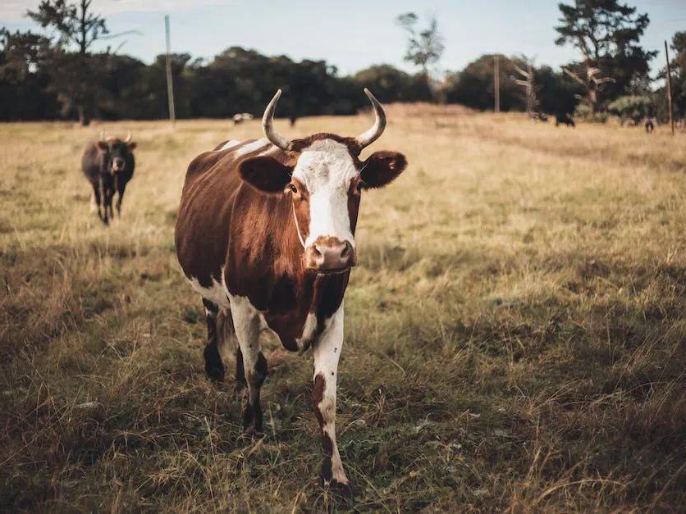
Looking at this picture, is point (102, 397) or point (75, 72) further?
point (75, 72)

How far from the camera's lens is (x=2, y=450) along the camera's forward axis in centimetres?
289

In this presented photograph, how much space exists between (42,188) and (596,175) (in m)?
12.3

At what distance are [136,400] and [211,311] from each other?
1.16 metres

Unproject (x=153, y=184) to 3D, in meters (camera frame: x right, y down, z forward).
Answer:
(-4.83, -1.86, 13.23)

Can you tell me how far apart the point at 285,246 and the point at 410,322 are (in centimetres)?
232

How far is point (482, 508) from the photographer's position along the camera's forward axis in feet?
8.51

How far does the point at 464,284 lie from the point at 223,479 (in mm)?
3871

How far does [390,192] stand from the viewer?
11927 millimetres

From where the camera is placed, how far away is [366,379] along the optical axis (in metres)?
3.99

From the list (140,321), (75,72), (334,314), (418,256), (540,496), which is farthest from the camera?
(75,72)

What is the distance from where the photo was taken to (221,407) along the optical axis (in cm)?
368

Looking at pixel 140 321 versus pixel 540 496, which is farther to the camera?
pixel 140 321

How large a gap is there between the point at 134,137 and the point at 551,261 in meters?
21.9

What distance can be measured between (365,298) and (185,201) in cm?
220

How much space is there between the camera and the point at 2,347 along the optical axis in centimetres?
417

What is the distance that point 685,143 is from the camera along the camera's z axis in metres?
12.3

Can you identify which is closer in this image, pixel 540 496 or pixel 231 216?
pixel 540 496

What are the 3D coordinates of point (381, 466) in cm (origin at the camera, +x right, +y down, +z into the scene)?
(22, 121, 301)

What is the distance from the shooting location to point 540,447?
2857 mm

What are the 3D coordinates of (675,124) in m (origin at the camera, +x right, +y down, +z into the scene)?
(9.74, -3.90, 15.53)

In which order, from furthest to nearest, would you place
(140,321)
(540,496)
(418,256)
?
(418,256)
(140,321)
(540,496)

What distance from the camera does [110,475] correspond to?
2.87 meters
